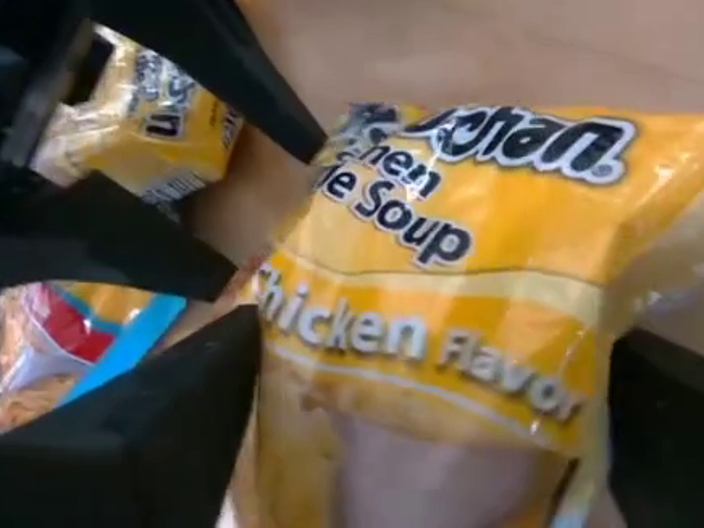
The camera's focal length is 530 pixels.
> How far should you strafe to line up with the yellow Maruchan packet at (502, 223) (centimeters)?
Right 1.0 centimeters.
